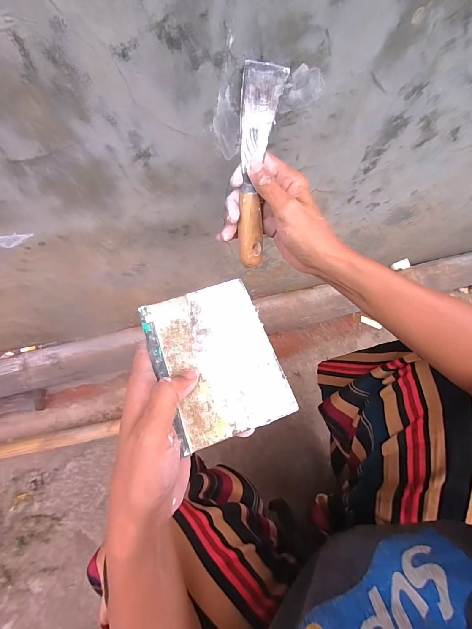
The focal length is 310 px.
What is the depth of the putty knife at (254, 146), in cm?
28.1
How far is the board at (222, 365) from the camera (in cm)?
23.4
